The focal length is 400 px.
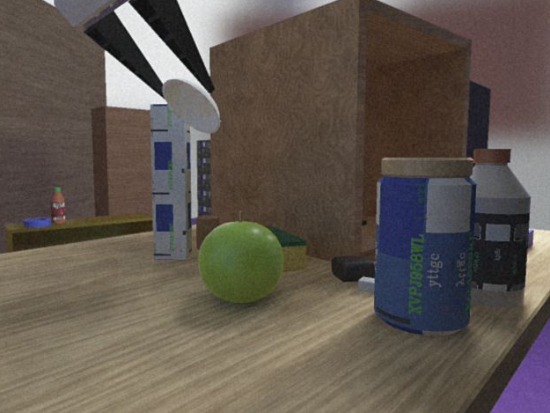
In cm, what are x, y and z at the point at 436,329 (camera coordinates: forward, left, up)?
(31.2, -12.0, -9.1)

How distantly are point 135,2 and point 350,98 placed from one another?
0.862ft

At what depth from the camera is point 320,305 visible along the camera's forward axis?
0.378 m

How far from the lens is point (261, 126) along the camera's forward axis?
61.2 cm

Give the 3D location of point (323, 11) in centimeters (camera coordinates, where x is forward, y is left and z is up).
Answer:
(51.0, -6.1, 24.6)

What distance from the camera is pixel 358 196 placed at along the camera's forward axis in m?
0.505

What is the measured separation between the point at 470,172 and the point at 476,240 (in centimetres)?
9.8

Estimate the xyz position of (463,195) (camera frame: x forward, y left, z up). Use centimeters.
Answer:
(30.4, -13.6, 0.9)

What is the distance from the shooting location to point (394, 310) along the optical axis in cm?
32.4

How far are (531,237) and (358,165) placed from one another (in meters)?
0.331

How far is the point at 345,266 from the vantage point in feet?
1.447

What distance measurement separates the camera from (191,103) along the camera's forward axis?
1.533ft

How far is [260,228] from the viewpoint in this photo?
14.66 inches

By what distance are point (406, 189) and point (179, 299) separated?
8.96 inches

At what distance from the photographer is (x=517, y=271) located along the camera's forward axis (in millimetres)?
380

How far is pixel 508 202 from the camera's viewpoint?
1.214 feet

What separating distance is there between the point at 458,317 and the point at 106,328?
27.2cm
